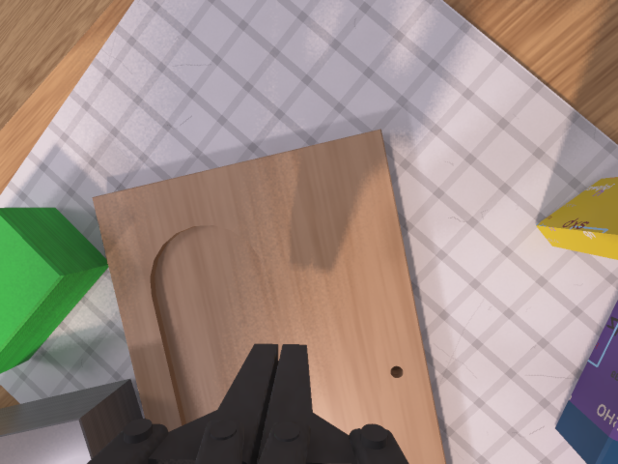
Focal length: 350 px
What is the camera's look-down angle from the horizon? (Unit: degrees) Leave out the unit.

81

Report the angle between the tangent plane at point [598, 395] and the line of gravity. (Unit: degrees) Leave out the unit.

0

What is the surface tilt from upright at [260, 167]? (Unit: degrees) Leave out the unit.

90

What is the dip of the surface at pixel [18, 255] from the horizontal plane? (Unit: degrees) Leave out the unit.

0

